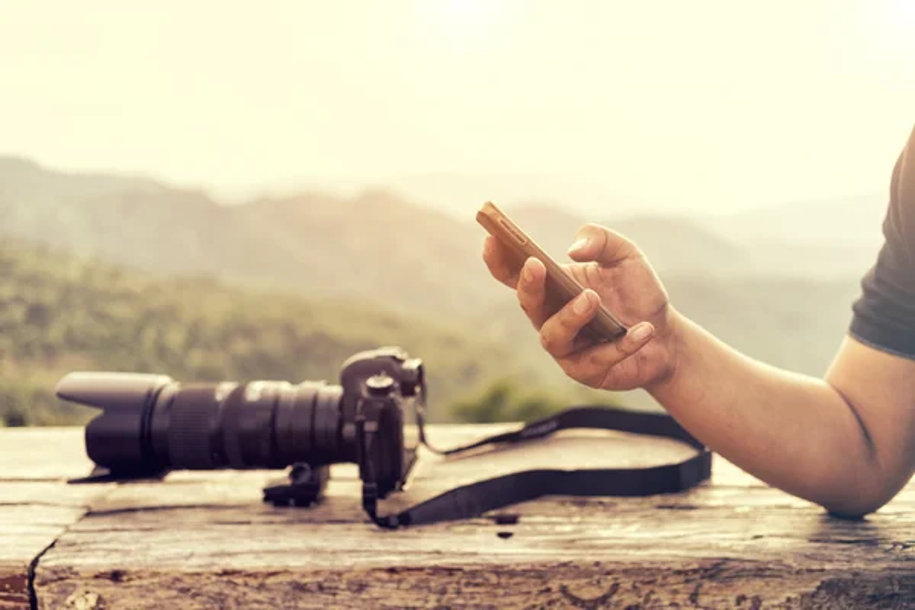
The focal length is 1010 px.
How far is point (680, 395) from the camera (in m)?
0.860
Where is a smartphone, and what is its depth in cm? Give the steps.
Position in the image: (554, 273)
Edges: (482, 208), (613, 339)
Size in the image = √((613 − 482)² + (339 − 208)²) = 185 px
Physical size ≈ 14.0 cm
Distance = focal length × physical size ÷ size in the image = 1010 × 14.0 ÷ 185 = 76.4 cm
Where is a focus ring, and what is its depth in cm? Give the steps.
Position in the image: (192, 429)
Edges: (189, 468), (195, 386)
Size in the image = √((195 − 189)² + (468 − 386)²) = 82 px
Physical size ≈ 7.8 cm
Distance = focal length × physical size ÷ size in the image = 1010 × 7.8 ÷ 82 = 96.1 cm
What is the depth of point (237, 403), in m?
0.963
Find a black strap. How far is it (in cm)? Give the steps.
Position in the image: (558, 478)
Edges: (366, 508), (702, 444)
Size in the image = √((702 − 366)² + (508 − 444)²) = 342 px
Physical size ≈ 32.3 cm
Distance = focal length × physical size ÷ size in the image = 1010 × 32.3 ÷ 342 = 95.4 cm
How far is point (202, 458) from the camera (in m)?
0.956
